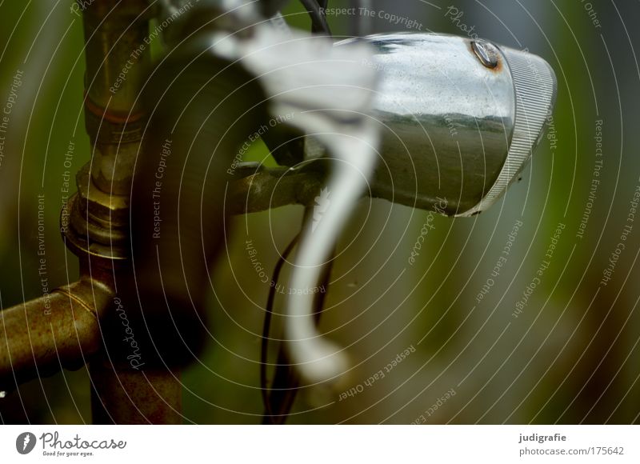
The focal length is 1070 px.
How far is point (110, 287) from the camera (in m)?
0.431
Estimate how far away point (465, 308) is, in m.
0.578
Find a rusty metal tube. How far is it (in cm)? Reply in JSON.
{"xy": [134, 394], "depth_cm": 45.2}
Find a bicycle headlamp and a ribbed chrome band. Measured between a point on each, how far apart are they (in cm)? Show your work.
Bicycle headlamp: pixel (454, 119), depth ≈ 40.4 cm
Ribbed chrome band: pixel (526, 118), depth ≈ 41.0 cm
Gap across the image ≈ 2.8 cm
Depth gap = 41.0 - 40.4 = 0.6 cm
Total distance = sqrt(gap across the image^2 + depth gap^2) = sqrt(2.8^2 + 0.6^2) = 2.9 cm
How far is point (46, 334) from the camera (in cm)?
40.6
